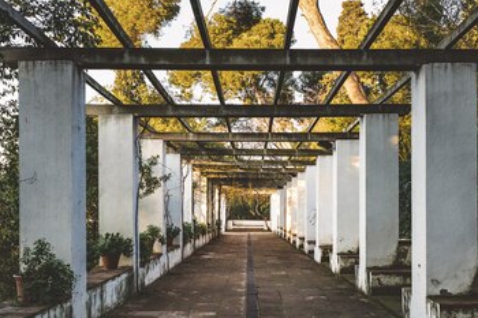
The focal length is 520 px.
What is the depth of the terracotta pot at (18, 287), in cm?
598.8
